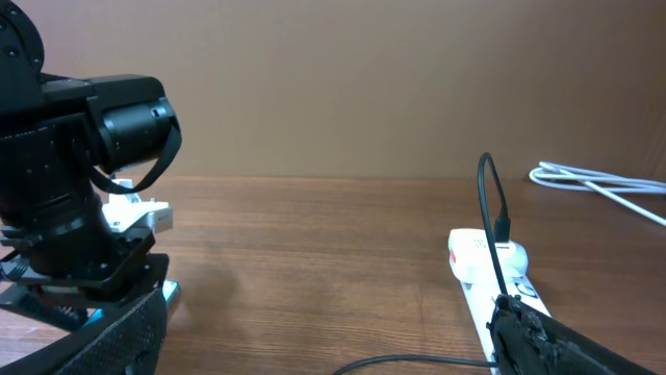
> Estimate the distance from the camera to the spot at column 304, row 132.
616 millimeters.
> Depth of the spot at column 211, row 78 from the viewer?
587 millimeters.
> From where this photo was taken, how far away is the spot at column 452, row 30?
524 millimeters.
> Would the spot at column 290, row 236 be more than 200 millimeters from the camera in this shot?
Yes.
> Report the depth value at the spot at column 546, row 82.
546 millimeters.
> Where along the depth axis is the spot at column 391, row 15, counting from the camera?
521 millimeters.
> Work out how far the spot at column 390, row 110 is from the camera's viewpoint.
587 millimeters.
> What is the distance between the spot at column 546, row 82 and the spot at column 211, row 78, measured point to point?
562 millimeters.
